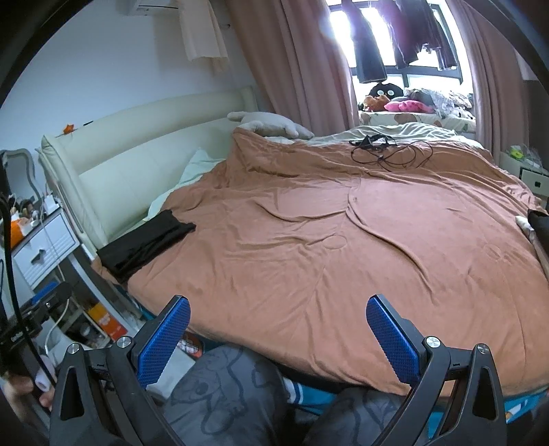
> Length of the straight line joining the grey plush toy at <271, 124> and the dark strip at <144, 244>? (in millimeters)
Approx. 1099 mm.
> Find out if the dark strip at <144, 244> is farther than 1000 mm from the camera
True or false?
False.
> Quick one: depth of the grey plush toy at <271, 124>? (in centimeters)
Approx. 125.5 cm.
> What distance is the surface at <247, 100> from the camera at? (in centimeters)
Approx. 170.8 cm.
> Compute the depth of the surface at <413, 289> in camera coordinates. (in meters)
Approx. 0.257 m.
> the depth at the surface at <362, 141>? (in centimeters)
Approx. 88.1 cm.
